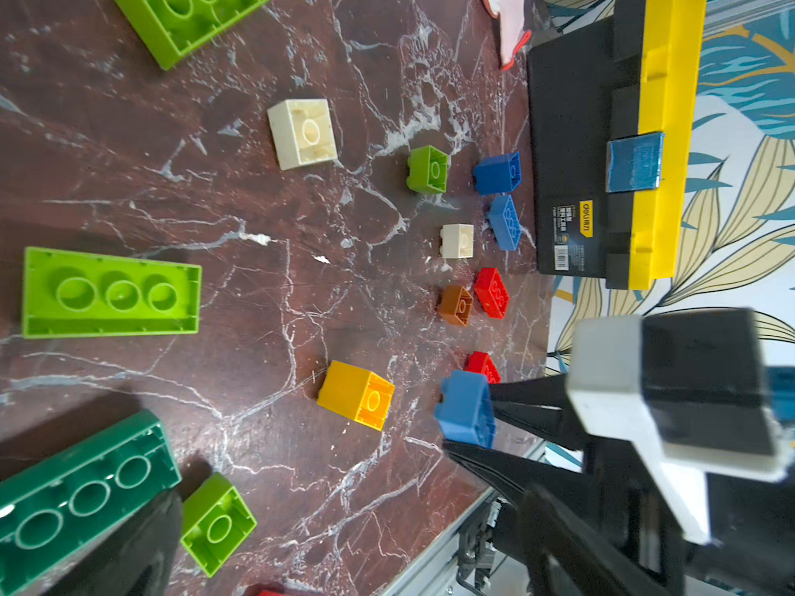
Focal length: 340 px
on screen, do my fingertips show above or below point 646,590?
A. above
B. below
A
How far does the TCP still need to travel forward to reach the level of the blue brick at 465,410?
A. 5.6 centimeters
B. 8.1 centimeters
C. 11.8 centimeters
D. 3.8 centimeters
B
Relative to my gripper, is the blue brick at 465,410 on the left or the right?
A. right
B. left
A
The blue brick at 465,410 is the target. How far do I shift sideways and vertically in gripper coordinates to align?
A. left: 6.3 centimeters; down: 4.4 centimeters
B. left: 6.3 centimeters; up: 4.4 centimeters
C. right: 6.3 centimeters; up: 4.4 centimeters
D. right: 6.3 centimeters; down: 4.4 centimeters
D
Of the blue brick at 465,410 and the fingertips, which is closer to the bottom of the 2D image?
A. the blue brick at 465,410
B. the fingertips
B
